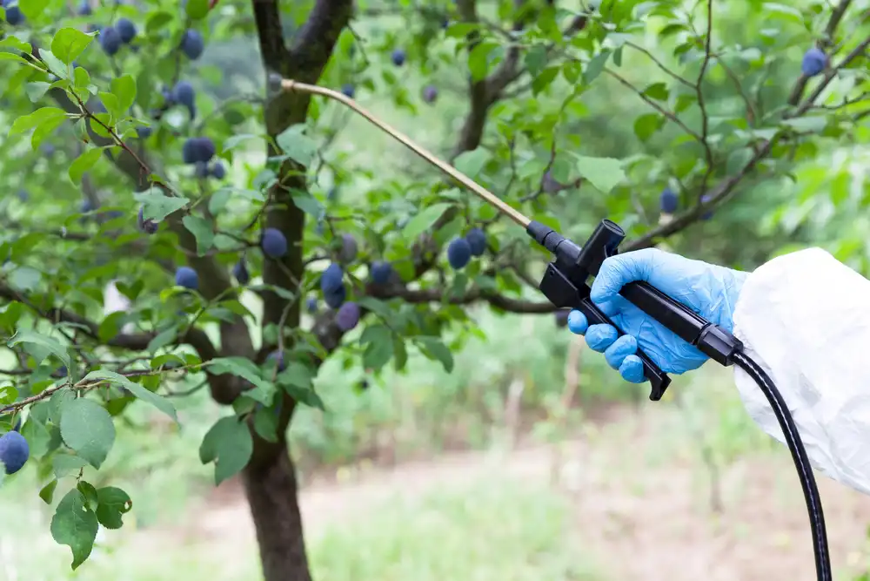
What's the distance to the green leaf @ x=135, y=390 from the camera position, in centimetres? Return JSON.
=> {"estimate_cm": 76.9}
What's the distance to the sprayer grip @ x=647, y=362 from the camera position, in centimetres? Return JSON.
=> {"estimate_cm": 90.9}
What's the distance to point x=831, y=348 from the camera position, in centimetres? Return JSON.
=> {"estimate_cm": 90.3}
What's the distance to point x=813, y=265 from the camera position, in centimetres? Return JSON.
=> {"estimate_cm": 93.1}
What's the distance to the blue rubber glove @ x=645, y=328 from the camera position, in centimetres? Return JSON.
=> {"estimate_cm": 103.8}
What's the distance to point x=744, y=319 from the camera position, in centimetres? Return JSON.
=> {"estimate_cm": 94.9}
